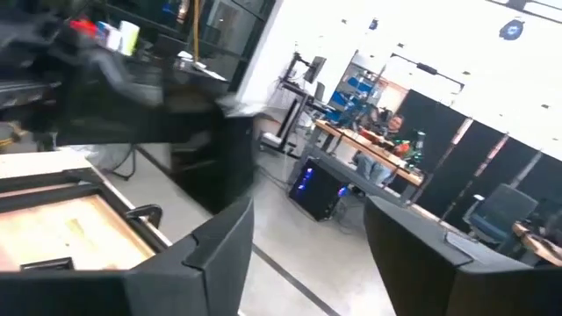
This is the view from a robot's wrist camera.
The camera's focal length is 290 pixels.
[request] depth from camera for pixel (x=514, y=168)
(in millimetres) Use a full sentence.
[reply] The depth of pixel (x=514, y=168) is 4409 millimetres.
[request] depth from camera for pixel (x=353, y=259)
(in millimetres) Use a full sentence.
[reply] The depth of pixel (x=353, y=259) is 2790 millimetres.
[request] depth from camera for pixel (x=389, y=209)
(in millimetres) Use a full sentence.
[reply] The depth of pixel (x=389, y=209) is 92 millimetres.
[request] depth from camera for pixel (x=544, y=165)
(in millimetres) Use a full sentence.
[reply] The depth of pixel (x=544, y=165) is 4232 millimetres.
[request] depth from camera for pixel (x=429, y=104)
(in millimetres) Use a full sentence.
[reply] The depth of pixel (x=429, y=104) is 4610 millimetres.
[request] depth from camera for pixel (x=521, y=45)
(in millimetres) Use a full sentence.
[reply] The depth of pixel (x=521, y=45) is 4189 millimetres.
